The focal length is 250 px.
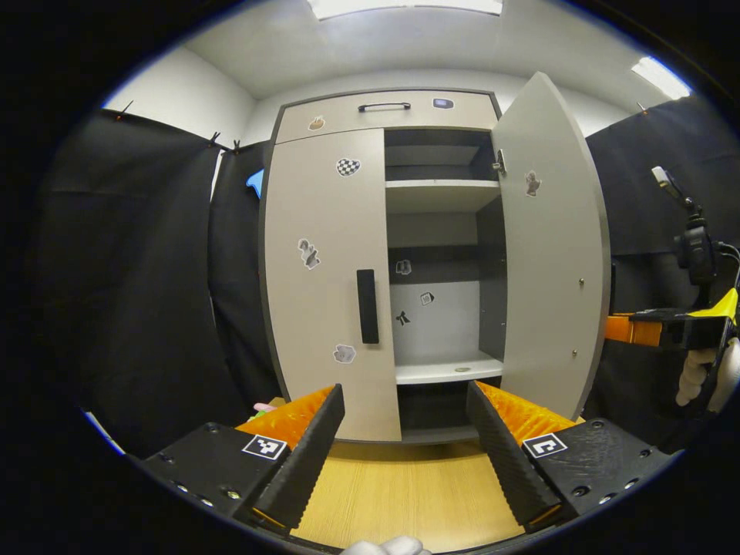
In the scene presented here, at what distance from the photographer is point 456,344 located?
710 millimetres

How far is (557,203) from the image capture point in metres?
0.24

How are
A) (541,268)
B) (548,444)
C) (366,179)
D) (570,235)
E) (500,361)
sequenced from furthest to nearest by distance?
(500,361)
(366,179)
(541,268)
(570,235)
(548,444)

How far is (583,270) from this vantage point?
8.01 inches

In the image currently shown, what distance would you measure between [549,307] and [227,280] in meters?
1.11

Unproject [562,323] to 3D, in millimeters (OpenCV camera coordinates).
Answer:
(250, 69, 247)

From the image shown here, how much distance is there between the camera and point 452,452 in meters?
0.53

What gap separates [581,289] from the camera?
20.9 cm

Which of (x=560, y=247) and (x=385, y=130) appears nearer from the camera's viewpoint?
(x=560, y=247)

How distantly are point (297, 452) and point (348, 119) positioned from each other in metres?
0.59

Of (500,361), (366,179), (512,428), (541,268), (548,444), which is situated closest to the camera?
(548,444)

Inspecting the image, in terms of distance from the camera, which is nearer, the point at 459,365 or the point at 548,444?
the point at 548,444

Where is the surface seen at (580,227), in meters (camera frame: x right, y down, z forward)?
(0.237, -0.069, 0.202)

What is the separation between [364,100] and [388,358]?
0.64m

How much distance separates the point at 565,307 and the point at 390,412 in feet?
1.37

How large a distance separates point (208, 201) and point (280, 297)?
79.2 cm

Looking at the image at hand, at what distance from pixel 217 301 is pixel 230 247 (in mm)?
277

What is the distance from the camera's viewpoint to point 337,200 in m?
0.44

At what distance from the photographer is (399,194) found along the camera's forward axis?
1.622 ft

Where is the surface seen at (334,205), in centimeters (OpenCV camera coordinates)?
(-6.9, -15.2, 44.4)

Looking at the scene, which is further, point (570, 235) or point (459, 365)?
point (459, 365)

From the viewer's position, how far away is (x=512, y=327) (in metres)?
0.40

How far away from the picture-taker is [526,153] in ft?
0.93
